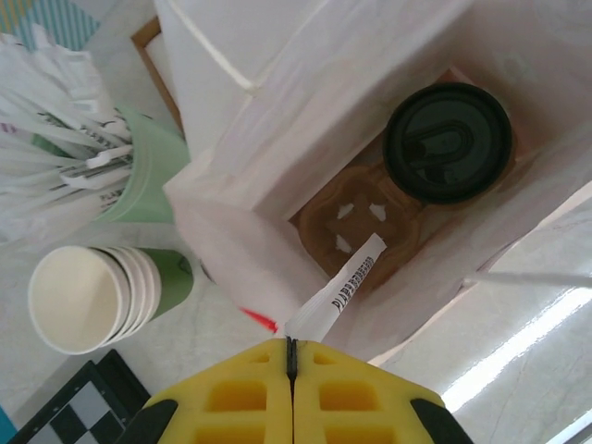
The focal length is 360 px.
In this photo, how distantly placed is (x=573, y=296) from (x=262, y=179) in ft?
1.078

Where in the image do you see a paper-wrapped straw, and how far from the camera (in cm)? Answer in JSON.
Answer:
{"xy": [337, 291], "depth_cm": 14.2}

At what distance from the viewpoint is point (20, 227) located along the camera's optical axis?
0.223 meters

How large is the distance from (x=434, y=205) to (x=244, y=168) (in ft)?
0.696

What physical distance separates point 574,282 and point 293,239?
0.278 m

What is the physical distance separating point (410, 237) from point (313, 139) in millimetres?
148

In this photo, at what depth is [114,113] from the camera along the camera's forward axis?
0.265 meters

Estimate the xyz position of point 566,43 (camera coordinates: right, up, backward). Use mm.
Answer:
(154, 101, -201)

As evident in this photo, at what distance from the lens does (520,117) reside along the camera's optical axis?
293mm

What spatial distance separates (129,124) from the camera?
0.283 metres

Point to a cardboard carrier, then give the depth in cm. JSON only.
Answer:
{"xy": [356, 217], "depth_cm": 37.2}

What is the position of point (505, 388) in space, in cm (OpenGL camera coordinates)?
(21.6, -16.6, -36.2)

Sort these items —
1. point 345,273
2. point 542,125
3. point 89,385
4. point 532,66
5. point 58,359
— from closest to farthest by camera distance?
point 345,273 → point 532,66 → point 542,125 → point 89,385 → point 58,359

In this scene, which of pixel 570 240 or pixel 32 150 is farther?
pixel 570 240

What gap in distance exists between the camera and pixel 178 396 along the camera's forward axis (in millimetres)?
64

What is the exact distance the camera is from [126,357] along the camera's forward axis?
0.456 metres

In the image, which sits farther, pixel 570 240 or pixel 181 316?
pixel 181 316

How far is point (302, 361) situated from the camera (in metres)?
0.077

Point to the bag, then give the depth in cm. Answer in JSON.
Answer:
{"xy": [306, 121], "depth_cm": 23.2}

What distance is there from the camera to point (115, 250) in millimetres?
310

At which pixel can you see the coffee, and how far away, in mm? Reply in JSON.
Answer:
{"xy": [449, 143], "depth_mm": 259}
